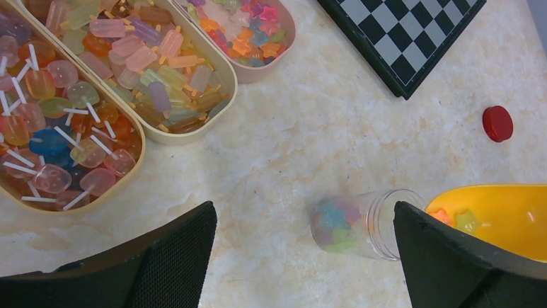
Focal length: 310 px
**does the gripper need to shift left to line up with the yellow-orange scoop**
No.

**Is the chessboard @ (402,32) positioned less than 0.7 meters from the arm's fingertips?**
Yes.

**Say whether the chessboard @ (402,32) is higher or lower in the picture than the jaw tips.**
Higher.

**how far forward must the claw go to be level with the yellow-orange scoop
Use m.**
0.043 meters.

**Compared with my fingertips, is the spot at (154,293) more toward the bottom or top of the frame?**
Bottom.

